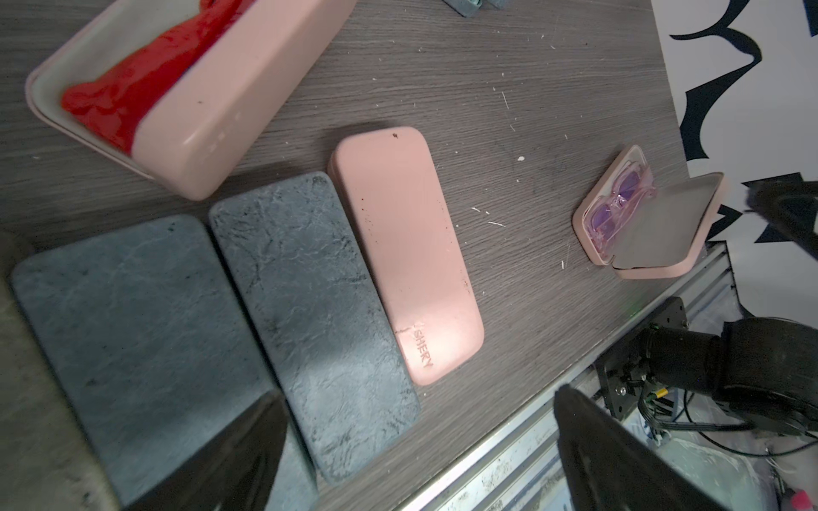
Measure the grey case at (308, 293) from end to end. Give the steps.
Physical span ~ 15.6 cm
Edges: (264, 187), (377, 455)
Span in the image = sqrt((377 - 264)**2 + (455 - 187)**2) = 291 px
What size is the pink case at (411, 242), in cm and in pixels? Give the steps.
Physical span ~ 15.9 cm
Edges: (367, 133), (460, 363)
Span in the image = sqrt((460 - 367)**2 + (363 - 133)**2) = 248 px
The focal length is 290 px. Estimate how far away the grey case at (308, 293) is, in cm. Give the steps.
Distance = focal length * physical span / span in the image = 290 * 15.6 / 291 = 15.5 cm
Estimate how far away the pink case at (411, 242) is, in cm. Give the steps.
Distance = focal length * physical span / span in the image = 290 * 15.9 / 248 = 18.6 cm
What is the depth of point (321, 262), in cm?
15.9
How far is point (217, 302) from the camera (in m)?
0.136
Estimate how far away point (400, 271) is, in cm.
18.5
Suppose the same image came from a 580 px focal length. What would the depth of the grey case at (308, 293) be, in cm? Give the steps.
Distance = focal length * physical span / span in the image = 580 * 15.6 / 291 = 31.1 cm
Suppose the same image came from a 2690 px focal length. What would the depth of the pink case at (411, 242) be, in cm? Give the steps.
Distance = focal length * physical span / span in the image = 2690 * 15.9 / 248 = 172.5 cm
